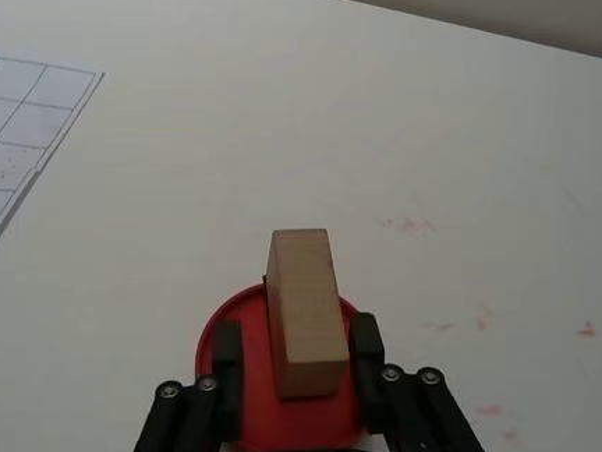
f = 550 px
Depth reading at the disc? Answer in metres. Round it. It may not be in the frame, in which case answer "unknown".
0.17 metres.
